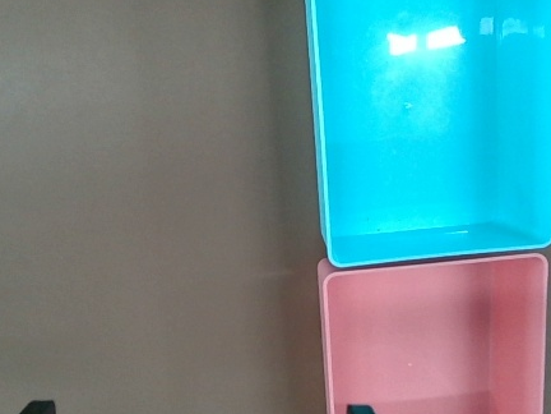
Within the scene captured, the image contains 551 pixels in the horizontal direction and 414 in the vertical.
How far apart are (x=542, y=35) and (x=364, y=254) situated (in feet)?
0.94

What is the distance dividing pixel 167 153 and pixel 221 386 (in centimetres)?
31.1

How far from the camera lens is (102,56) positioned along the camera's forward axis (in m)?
0.57

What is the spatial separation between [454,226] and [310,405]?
299 mm

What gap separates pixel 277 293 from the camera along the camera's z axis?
62.7 cm

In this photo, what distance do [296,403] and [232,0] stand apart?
509 mm

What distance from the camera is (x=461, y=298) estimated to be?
0.65m

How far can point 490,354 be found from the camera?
0.66 meters

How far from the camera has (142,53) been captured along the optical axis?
1.884 ft

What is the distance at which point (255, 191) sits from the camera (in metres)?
0.61

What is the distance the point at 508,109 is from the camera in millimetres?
597

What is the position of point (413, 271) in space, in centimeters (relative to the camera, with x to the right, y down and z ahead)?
(17.4, 8.2, 63.7)

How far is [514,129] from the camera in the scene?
58.5 centimetres

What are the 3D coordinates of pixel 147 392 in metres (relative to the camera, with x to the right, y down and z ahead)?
(-0.171, 0.248, 0.634)

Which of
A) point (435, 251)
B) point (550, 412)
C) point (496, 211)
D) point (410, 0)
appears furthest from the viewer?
point (550, 412)

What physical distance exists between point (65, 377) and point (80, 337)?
2.41 inches

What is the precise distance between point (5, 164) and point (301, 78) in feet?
1.22

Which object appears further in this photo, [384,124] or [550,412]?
[550,412]

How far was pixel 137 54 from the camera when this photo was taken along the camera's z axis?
0.57 m

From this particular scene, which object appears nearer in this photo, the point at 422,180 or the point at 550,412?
the point at 422,180

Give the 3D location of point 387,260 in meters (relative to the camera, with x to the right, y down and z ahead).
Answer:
(0.117, 0.056, 0.529)

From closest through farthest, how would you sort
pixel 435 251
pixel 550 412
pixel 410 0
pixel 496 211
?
pixel 435 251, pixel 410 0, pixel 496 211, pixel 550 412

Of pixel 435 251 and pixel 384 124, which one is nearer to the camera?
pixel 435 251
